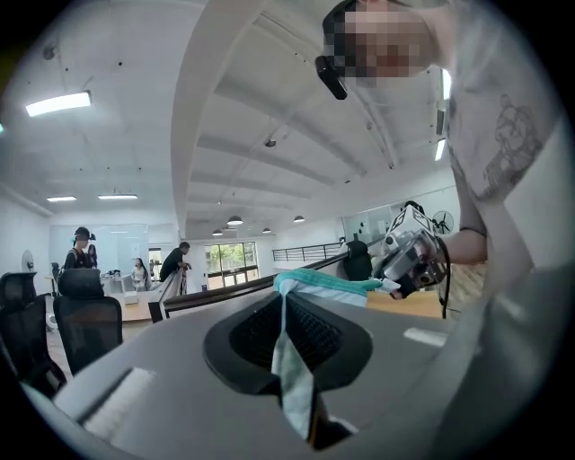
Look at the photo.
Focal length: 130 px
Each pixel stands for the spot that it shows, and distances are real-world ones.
Q: Based on this photo, what's the distance between pixel (176, 137) and pixel (180, 182)? Use a full sentence.
A: The distance from pixel (176, 137) to pixel (180, 182) is 98.5 cm.
Q: how much behind pixel (181, 124) is pixel (180, 143)
Use a full sentence.
A: The depth offset of pixel (180, 143) relative to pixel (181, 124) is 19.4 cm.
Q: Seen from the camera, which is farther off, pixel (180, 182) or pixel (366, 260)? Use a full sentence.
A: Of pixel (180, 182) and pixel (366, 260), the one with the larger depth is pixel (180, 182).
